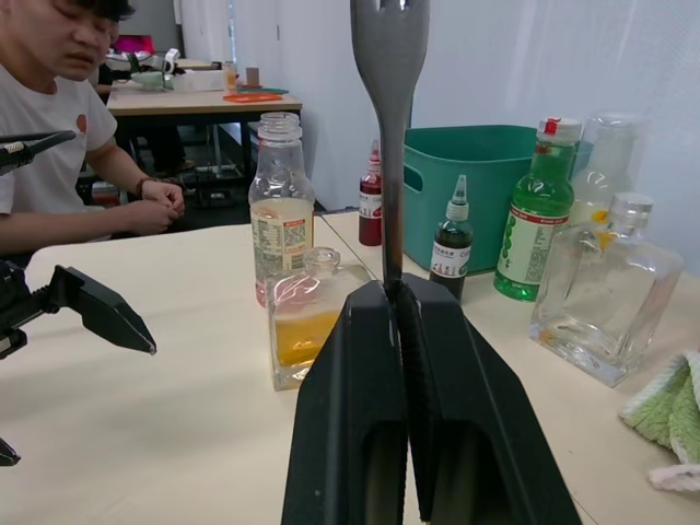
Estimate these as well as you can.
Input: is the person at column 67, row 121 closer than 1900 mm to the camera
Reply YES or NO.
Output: YES
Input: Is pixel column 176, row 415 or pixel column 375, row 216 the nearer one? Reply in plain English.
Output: Comparing pixel column 176, row 415 and pixel column 375, row 216, the smaller distance from the camera belongs to pixel column 176, row 415.
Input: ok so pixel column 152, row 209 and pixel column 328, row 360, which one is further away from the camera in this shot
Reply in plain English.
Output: Given pixel column 152, row 209 and pixel column 328, row 360, the farther one from the lens is pixel column 152, row 209.
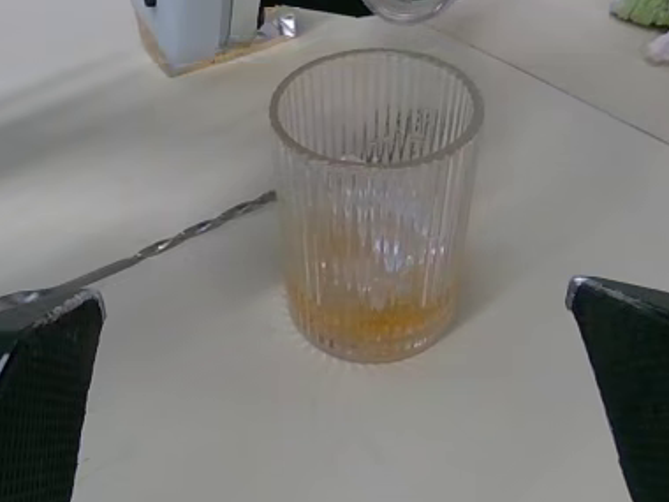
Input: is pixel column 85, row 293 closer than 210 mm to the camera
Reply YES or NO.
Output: YES
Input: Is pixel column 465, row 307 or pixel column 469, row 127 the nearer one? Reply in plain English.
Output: Comparing pixel column 465, row 307 and pixel column 469, row 127, the smaller distance from the camera belongs to pixel column 469, row 127.
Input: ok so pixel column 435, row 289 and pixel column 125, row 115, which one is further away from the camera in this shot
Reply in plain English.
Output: Given pixel column 435, row 289 and pixel column 125, row 115, the farther one from the lens is pixel column 125, row 115.
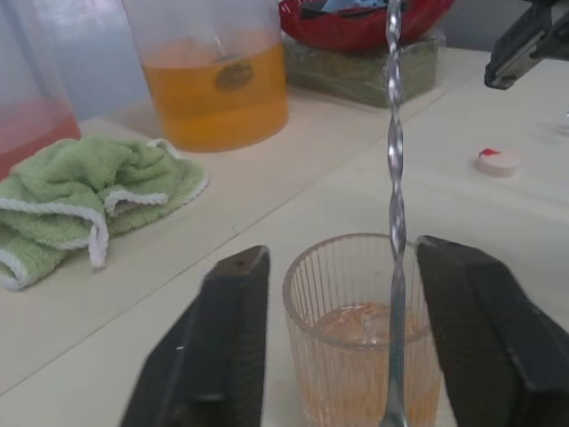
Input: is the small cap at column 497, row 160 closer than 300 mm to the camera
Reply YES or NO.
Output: NO
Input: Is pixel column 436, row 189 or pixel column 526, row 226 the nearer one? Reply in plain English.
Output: Comparing pixel column 436, row 189 and pixel column 526, row 226, the smaller distance from the camera belongs to pixel column 526, row 226.
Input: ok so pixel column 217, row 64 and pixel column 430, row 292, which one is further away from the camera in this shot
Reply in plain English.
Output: Given pixel column 217, row 64 and pixel column 430, row 292, the farther one from the lens is pixel column 217, row 64.
